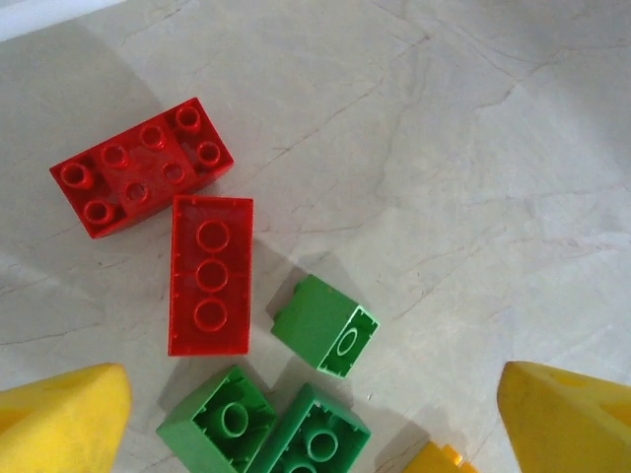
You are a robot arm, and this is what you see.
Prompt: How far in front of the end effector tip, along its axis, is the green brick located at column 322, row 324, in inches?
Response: 2.3

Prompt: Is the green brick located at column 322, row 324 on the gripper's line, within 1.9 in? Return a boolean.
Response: true

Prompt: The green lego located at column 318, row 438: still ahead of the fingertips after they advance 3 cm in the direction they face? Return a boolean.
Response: true

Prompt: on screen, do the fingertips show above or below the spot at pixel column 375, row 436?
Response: above

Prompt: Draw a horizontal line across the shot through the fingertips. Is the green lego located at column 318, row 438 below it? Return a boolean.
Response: true

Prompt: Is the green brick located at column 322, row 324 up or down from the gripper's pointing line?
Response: down

